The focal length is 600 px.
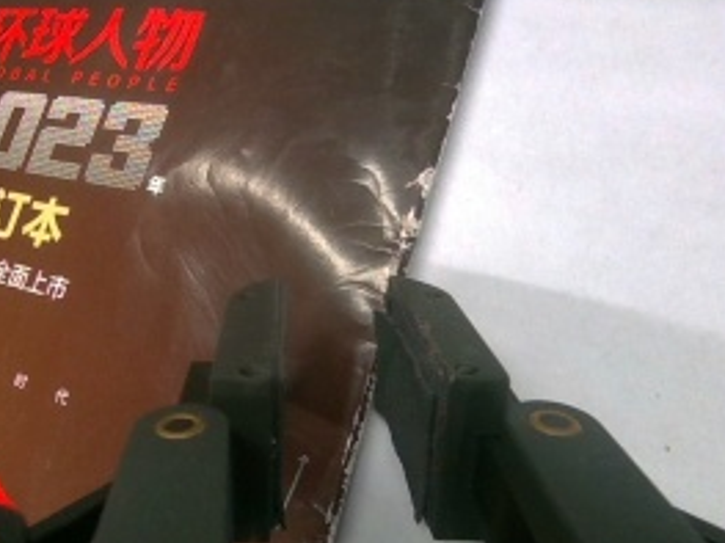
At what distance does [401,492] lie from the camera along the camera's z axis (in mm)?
106

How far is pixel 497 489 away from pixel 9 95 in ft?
0.53

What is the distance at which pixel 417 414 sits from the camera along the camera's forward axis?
78mm

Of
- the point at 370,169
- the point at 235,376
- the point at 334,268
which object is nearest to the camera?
the point at 235,376

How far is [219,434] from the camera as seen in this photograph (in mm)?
65

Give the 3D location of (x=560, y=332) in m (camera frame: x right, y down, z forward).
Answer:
(0.034, 0.011, 0.108)

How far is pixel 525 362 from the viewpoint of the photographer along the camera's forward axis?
108mm

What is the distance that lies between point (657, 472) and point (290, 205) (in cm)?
7.8

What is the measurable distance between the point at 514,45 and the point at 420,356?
0.08 metres

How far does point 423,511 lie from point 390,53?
0.308 feet

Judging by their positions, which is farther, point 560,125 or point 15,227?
point 15,227

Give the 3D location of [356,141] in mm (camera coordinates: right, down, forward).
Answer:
(-2, -27, 127)

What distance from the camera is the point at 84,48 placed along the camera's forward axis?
15.5 cm

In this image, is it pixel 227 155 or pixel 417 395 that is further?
pixel 227 155

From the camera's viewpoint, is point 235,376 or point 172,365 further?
point 172,365

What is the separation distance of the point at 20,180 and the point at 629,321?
14.2 centimetres

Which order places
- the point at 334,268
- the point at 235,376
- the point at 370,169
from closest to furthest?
the point at 235,376 → the point at 334,268 → the point at 370,169

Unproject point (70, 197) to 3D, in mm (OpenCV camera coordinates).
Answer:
(-72, -19, 140)

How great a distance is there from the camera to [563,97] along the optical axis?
12.1 cm

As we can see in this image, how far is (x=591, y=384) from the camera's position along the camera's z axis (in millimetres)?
105

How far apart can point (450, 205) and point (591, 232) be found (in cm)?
2.5

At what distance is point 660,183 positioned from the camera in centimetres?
11.2

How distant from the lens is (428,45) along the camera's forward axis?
0.428 ft
